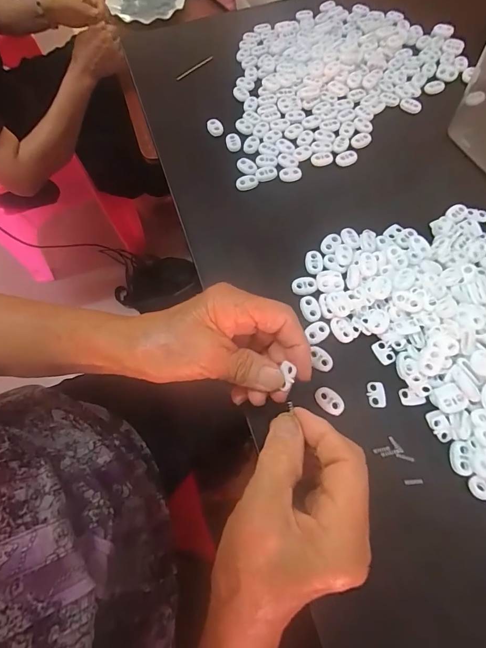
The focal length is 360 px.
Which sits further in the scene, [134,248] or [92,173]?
[134,248]

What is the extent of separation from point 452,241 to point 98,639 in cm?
41.7

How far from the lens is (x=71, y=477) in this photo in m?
0.297

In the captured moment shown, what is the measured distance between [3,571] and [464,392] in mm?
326

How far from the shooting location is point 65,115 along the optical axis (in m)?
0.618

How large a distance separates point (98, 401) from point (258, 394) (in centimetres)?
26.9

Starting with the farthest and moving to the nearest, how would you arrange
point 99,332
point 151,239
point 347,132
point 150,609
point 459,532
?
point 151,239 > point 347,132 > point 150,609 > point 459,532 > point 99,332

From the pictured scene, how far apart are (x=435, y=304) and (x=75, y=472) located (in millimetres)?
320

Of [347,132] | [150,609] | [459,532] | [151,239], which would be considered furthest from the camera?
[151,239]

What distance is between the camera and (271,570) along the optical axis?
0.645 feet

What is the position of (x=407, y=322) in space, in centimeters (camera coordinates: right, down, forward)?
(13.0, -0.6, 31.0)

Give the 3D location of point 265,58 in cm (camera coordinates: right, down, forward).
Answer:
(2.7, -32.7, 40.4)

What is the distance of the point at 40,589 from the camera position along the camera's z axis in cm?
23.3

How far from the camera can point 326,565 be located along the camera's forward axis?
0.192 meters

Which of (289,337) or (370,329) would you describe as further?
(370,329)

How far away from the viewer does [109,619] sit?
11.32 inches

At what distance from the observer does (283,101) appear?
15.15 inches

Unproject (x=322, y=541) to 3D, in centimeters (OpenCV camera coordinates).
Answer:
(3.6, 10.1, 19.5)

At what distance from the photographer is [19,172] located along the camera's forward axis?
1.988 ft

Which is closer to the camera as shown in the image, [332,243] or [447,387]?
[447,387]

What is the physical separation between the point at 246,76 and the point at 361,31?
6.55 inches

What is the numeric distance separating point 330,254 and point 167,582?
13.36 inches

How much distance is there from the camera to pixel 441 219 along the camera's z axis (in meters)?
0.346
